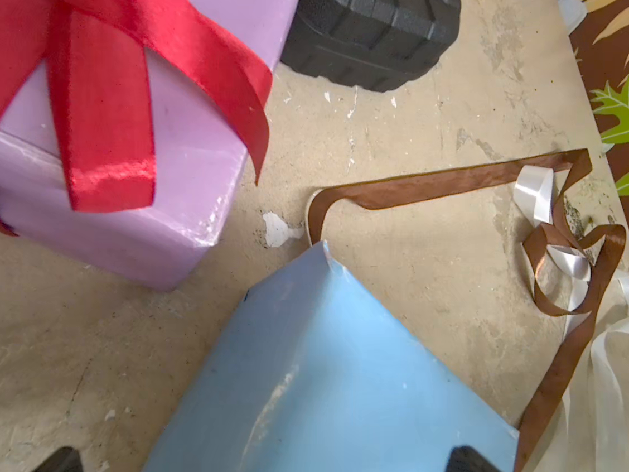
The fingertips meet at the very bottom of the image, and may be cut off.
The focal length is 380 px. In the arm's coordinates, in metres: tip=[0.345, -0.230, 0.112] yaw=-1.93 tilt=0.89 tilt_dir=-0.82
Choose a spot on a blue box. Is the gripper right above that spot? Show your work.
Blue box: pixel (288, 419)
Where the gripper would land: (232, 454)
Error right in the picture: about 0.017 m
Error up in the picture: about 0.009 m
Picture right, in the arm's axes = (cos(yaw), sin(yaw)) = (cos(-1.93), sin(-1.93)) = (-0.352, -0.936)
Picture up, in the arm's axes = (-sin(yaw), cos(yaw)) = (0.936, -0.352)
Move = error right * picture right + error up * picture up = 0.017 * (-0.352, -0.936) + 0.009 * (0.936, -0.352) = (0.002, -0.019) m
Goal = tip + move = (0.345, -0.230) + (0.002, -0.019) = (0.347, -0.249) m
Length of the move = sqrt(0.002^2 + (-0.019)^2) = 0.019 m
Lined up (within 0.02 m)? 0.019 < 0.02, so yes
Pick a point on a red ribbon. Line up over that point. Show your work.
Red ribbon: pixel (108, 181)
Where the gripper would land: (232, 454)
Error right in the picture: about -0.045 m
Error up in the picture: about 0.065 m
Picture right, in the arm's axes = (cos(yaw), sin(yaw)) = (cos(-1.93), sin(-1.93)) = (-0.352, -0.936)
Picture up, in the arm's axes = (-sin(yaw), cos(yaw)) = (0.936, -0.352)
Move = error right * picture right + error up * picture up = -0.045 * (-0.352, -0.936) + 0.065 * (0.936, -0.352) = (0.077, 0.019) m
Goal = tip + move = (0.345, -0.230) + (0.077, 0.019) = (0.422, -0.211) m
Length of the move = sqrt(0.077^2 + 0.019^2) = 0.079 m
Lined up already (within 0.02 m)? 0.079 >= 0.02, so no
